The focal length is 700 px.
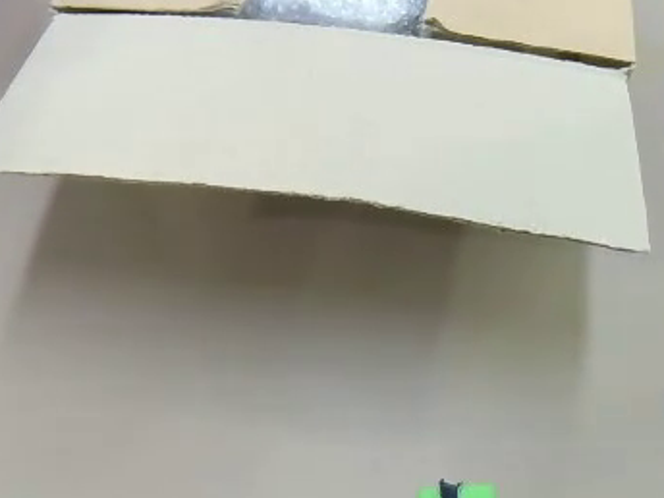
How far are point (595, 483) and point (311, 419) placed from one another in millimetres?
166

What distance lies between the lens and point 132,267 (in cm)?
43.0

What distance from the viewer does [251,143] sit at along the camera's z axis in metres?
0.32

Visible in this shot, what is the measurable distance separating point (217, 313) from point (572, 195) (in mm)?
217

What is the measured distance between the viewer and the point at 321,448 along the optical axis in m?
0.38

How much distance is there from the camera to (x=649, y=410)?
37.9cm

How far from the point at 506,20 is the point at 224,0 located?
0.16 meters

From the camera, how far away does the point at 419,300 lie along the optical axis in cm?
41.5

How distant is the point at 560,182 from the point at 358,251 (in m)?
0.15

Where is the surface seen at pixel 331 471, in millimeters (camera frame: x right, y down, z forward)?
(-2, 121, 370)

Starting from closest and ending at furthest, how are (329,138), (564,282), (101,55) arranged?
1. (329,138)
2. (101,55)
3. (564,282)

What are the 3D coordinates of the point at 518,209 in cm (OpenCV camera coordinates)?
(8.1, -1.8, 30.0)

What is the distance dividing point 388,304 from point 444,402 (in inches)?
2.68

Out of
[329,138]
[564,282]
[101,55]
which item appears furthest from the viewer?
[564,282]

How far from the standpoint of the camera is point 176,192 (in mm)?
454

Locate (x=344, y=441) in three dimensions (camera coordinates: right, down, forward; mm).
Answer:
(6, 106, 378)

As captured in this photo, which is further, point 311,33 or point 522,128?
point 311,33

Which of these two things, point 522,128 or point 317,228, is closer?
point 522,128

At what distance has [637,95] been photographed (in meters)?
0.49

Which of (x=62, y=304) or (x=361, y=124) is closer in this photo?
(x=361, y=124)

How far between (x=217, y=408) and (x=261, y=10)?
0.24m

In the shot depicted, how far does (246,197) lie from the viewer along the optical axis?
450mm

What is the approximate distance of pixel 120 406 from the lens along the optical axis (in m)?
0.39
